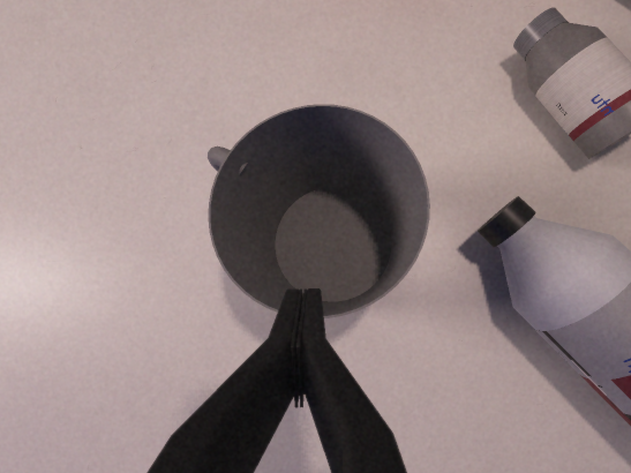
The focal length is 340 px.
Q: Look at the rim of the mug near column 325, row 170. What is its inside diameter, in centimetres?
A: 10
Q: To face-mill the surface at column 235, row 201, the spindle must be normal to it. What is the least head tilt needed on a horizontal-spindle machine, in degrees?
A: 5
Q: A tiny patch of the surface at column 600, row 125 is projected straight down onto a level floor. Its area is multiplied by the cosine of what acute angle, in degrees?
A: 60
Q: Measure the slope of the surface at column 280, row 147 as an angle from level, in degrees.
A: 85
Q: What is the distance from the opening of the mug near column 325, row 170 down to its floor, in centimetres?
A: 9
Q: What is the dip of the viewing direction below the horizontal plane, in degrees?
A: 76
